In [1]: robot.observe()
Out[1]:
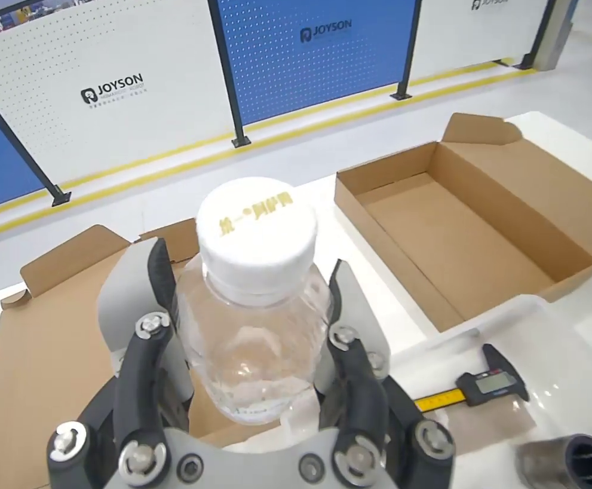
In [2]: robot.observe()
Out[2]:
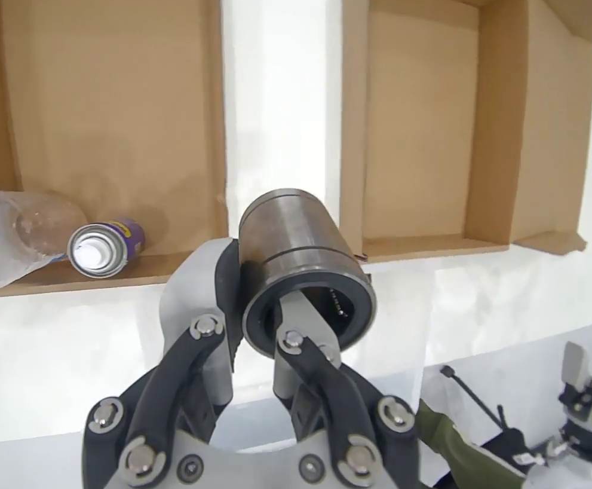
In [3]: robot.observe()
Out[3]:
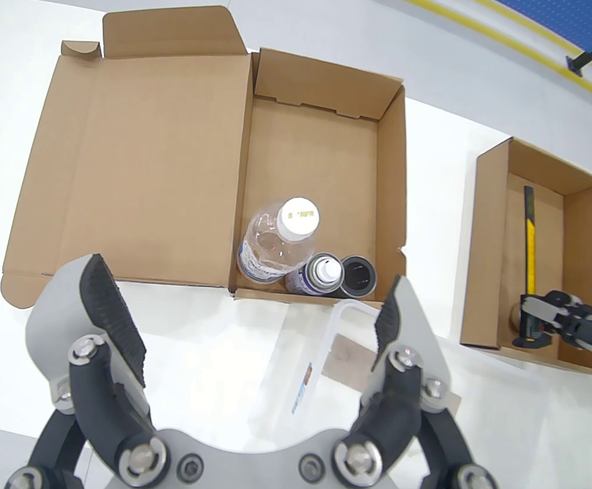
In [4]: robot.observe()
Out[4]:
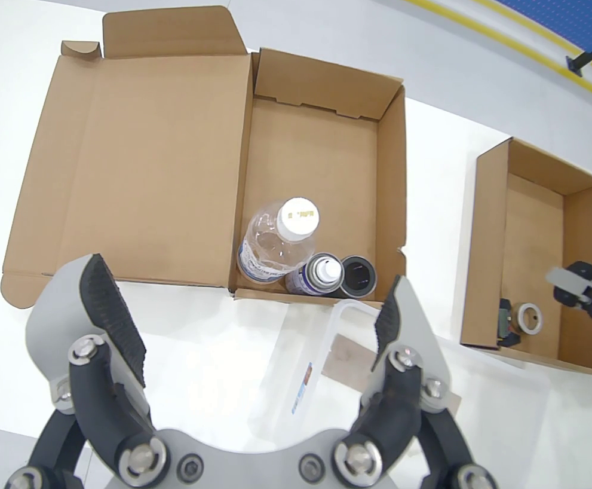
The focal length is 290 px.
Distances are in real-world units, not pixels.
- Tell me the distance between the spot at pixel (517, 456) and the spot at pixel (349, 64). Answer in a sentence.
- The Euclidean distance from the spot at pixel (517, 456) to the spot at pixel (349, 64) measures 171.3 centimetres.
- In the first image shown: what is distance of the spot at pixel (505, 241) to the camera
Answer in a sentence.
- The range from the camera to the spot at pixel (505, 241) is 48.9 centimetres.
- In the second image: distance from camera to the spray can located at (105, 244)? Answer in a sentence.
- Seen from the camera, the spray can located at (105, 244) lies at a depth of 20.5 centimetres.
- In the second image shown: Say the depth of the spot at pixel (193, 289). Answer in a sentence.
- Judging by eye, the spot at pixel (193, 289) is 10.2 centimetres from the camera.
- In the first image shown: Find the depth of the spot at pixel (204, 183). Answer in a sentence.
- The spot at pixel (204, 183) is at a depth of 202.5 centimetres.
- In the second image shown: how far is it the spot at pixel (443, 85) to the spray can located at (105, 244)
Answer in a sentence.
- The spray can located at (105, 244) lies at a distance from the spot at pixel (443, 85) of about 43.8 centimetres.
